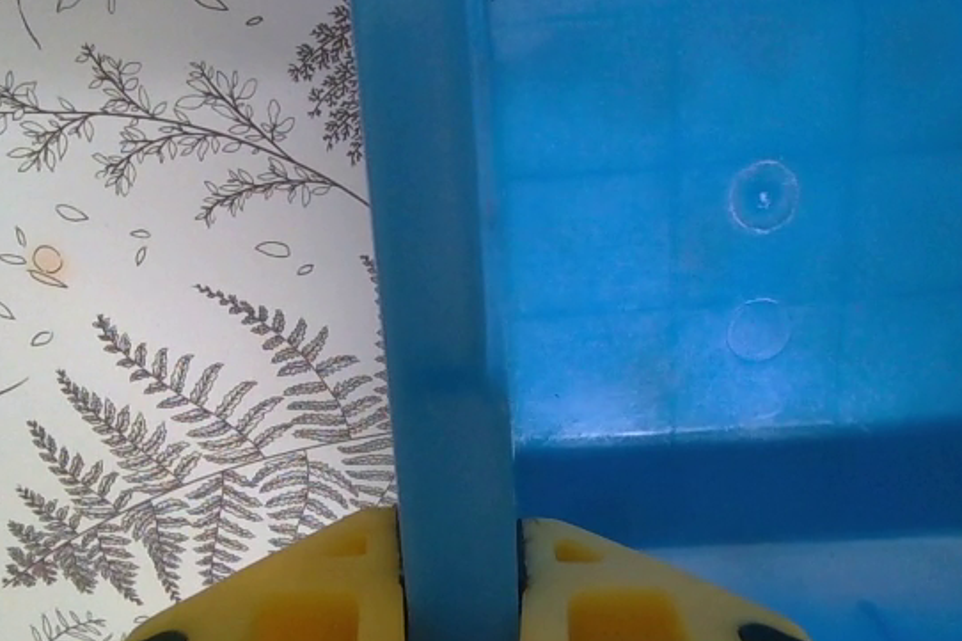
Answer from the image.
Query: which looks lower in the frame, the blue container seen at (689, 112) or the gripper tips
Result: The gripper tips
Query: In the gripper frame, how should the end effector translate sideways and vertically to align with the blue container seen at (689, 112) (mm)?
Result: 53 mm to the right, 41 mm up
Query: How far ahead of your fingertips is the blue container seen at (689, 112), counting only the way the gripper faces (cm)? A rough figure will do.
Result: Approximately 9 cm
